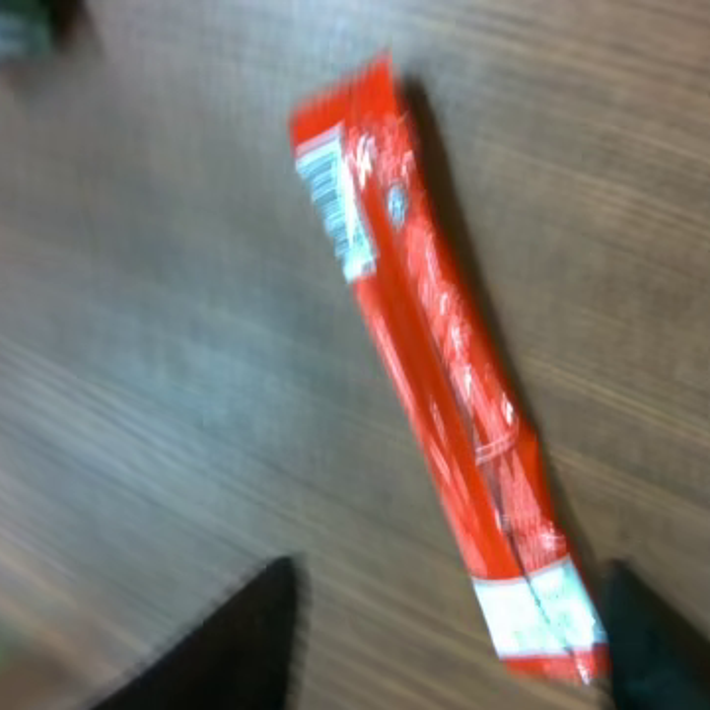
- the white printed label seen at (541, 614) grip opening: 2.8 cm
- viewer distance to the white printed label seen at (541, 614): 16.0 cm
